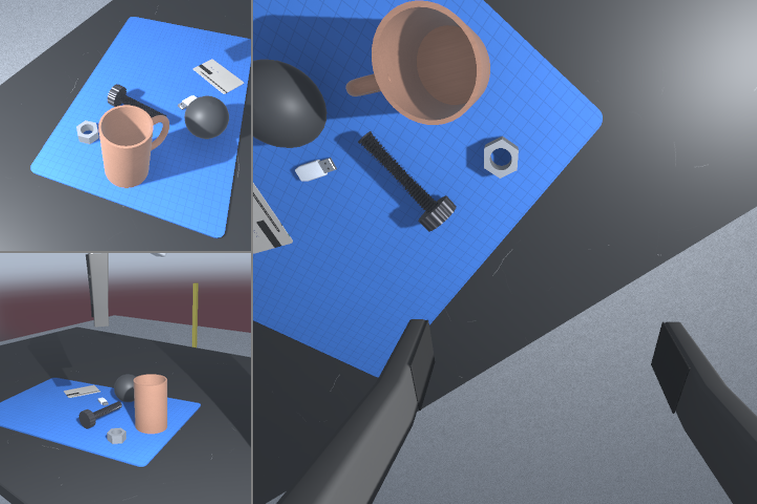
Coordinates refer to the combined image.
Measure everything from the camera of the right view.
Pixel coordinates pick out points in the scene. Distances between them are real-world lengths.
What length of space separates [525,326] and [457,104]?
0.913 feet

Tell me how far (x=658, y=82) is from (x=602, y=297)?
244 millimetres

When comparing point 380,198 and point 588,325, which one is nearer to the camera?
point 380,198

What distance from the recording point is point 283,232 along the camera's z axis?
14.86 inches

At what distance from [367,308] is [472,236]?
170 mm

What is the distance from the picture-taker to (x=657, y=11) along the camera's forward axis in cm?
27.6

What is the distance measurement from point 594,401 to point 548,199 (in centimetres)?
189.0

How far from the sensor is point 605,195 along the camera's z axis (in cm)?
35.4

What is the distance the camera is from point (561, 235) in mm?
378

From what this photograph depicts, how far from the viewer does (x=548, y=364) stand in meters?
1.789

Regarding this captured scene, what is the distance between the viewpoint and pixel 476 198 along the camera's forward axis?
35.5 centimetres

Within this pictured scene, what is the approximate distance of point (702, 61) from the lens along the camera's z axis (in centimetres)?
29.2

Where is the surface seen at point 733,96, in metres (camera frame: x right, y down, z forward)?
(0.213, -0.145, 0.305)

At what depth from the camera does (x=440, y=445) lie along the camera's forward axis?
7.063 ft

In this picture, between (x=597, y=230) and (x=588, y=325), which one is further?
(x=588, y=325)

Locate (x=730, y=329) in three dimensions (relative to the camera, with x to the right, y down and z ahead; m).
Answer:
(1.145, 0.390, 1.658)
